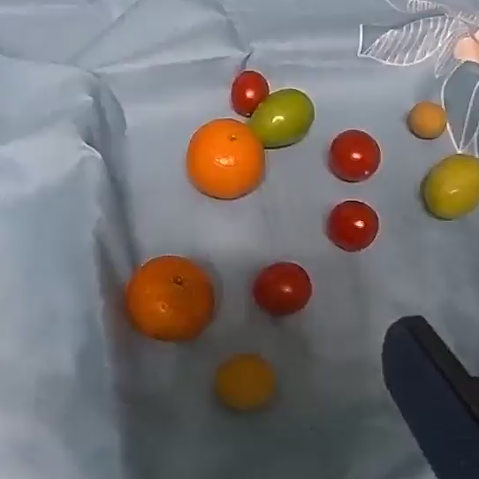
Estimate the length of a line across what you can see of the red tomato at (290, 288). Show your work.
Actual span ~ 2.9 cm
Endpoints: (253, 288), (311, 288)
Span in pixels = 311 - 253 = 58 px
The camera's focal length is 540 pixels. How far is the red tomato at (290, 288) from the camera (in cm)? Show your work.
Distance = focal length * actual span / span in pixels = 540 * 2.9 / 58 = 27.0 cm
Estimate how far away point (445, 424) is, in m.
0.078
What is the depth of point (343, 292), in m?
0.271
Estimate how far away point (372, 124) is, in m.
0.349
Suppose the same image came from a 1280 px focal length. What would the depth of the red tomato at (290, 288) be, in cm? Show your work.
Distance = focal length * actual span / span in pixels = 1280 * 2.9 / 58 = 64.0 cm
